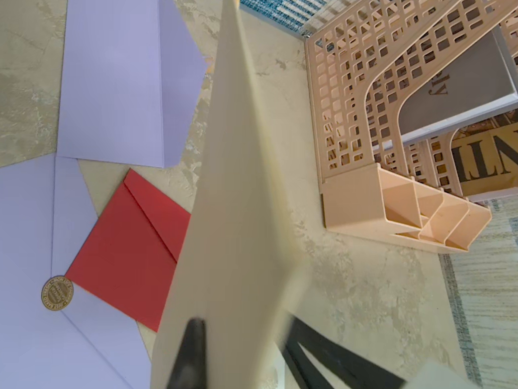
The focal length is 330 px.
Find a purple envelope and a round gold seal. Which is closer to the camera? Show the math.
Purple envelope: pixel (134, 63), depth ≈ 38.3 cm
Round gold seal: pixel (58, 289), depth ≈ 27.4 cm
Comparison: 27.4 < 38.3
Answer: round gold seal
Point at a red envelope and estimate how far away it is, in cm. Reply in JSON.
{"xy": [124, 264], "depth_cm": 30.8}
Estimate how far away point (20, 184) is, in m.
0.28
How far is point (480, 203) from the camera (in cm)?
61.7
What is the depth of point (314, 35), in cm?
57.7
